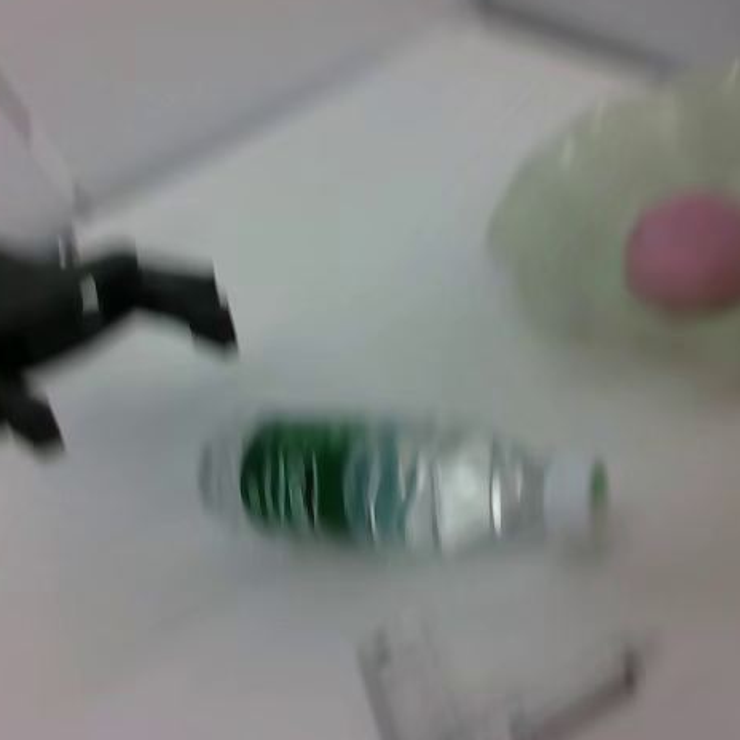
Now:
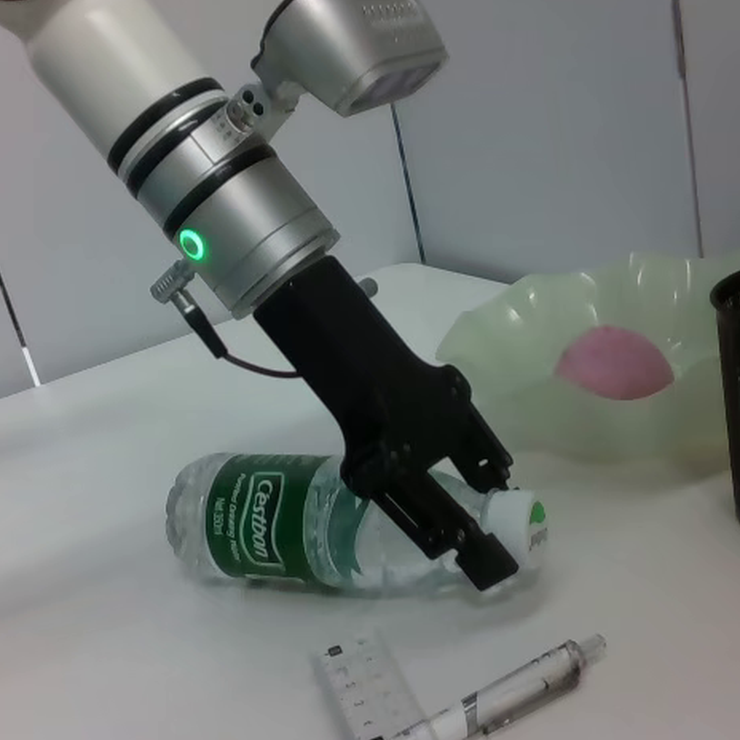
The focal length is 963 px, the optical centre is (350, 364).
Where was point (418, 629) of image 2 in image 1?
[471, 605]
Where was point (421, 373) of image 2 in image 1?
moved
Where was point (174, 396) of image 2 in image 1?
[222, 235]
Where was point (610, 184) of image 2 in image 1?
out of view
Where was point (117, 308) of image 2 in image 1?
[151, 117]
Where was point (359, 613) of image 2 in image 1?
[412, 578]
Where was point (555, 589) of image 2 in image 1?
[617, 556]
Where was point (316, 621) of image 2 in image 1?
[369, 585]
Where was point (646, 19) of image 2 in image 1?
out of view
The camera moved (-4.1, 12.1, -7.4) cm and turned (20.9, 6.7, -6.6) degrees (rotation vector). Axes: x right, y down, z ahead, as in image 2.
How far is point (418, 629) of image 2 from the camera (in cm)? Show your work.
In image 1: (471, 605)
Lens distortion: small
Without the rotation = (471, 605) rotated by (-20.9, -6.7, 6.6) degrees = (312, 1042)
Disparity in y = 1042 - 629 = 413 px
Pixels from centre = 1042 - 364 = 678 px
Depth = (focal length · move down - pixels from centre · move ahead) / disparity = (963 · 12.1 - 678 · (-7.4)) / 413 = (11652.3 - (-5017.2)) / 413 = 16669.5 / 413 = 40.4 cm
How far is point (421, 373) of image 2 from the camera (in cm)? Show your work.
In image 1: it moved, so can't triangulate
Depth ≈ 37.0 cm
